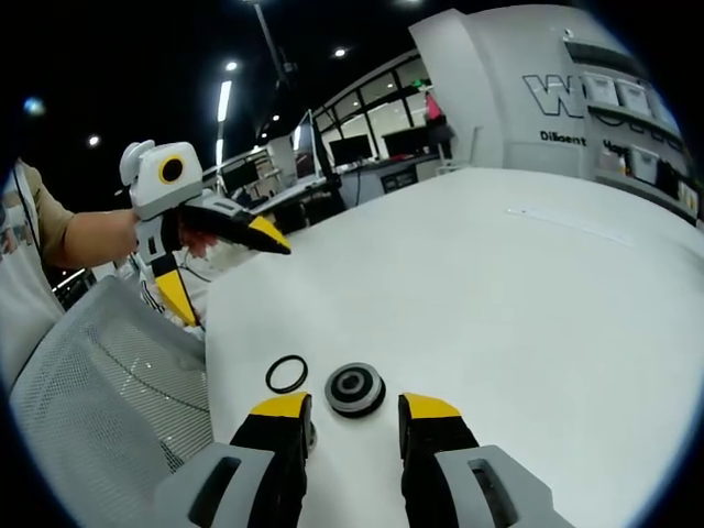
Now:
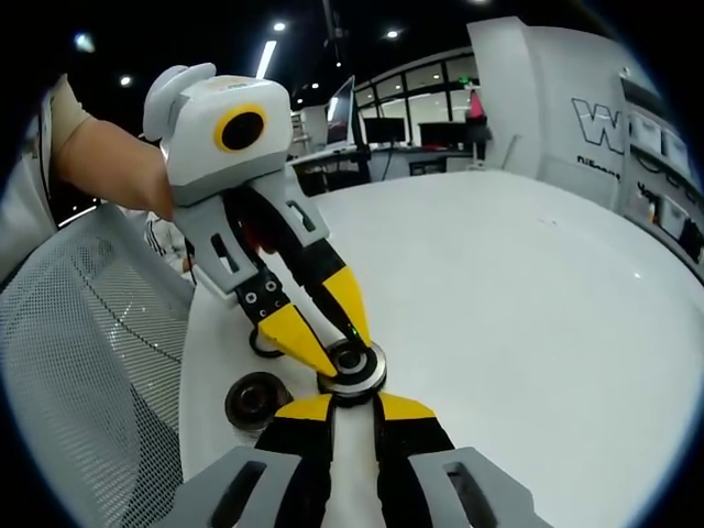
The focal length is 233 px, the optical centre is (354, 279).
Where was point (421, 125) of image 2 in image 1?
[385, 137]
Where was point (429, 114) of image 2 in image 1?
[391, 124]
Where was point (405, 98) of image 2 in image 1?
[364, 113]
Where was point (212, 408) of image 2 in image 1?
hidden
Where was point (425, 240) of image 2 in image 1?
[403, 261]
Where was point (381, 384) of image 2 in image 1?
[379, 397]
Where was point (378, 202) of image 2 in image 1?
[356, 230]
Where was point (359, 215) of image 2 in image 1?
[340, 247]
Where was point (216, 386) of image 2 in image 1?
hidden
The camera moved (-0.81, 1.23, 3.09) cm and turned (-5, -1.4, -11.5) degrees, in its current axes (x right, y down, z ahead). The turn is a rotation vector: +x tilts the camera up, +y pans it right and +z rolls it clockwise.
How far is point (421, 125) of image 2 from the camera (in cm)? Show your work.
In image 1: (385, 137)
Lens distortion: too large to triangulate
Depth ~ 271.5 cm
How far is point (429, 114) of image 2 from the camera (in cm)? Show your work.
In image 1: (391, 124)
Lens distortion: too large to triangulate
Depth ~ 287.9 cm
